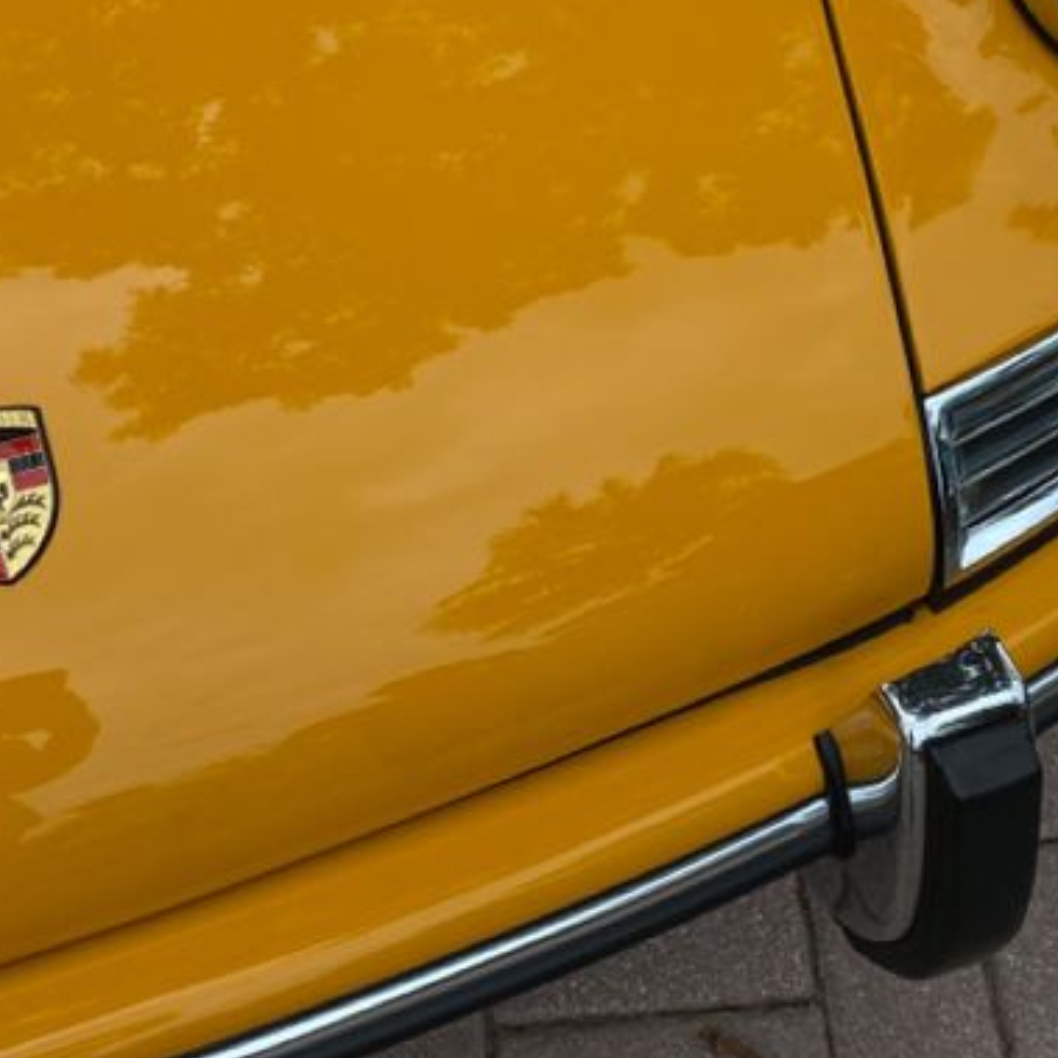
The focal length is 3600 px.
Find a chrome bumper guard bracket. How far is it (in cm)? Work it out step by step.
Location: (942, 816)
Edge pixels: (905, 975), (984, 635)
Span in pixels = sqrt((984 - 905)^2 + (975 - 635)^2) = 349 px
Actual span: about 13.9 cm
Distance = focal length * actual span / span in pixels = 3600 * 13.9 / 349 = 143.4 cm
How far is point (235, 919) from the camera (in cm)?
135.7
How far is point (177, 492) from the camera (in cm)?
132.3
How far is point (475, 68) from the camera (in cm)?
141.0
